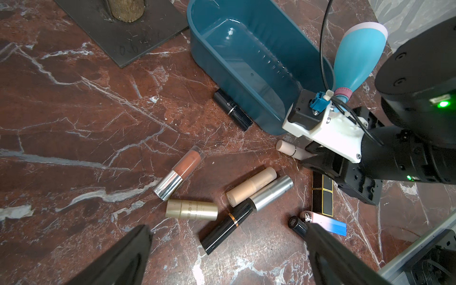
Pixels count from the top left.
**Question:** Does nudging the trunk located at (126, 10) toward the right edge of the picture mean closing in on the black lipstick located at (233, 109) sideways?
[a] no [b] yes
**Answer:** [b]

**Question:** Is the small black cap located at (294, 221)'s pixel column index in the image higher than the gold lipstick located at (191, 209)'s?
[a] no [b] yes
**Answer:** [b]

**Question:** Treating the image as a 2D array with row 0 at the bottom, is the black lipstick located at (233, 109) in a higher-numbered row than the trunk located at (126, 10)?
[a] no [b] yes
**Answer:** [a]

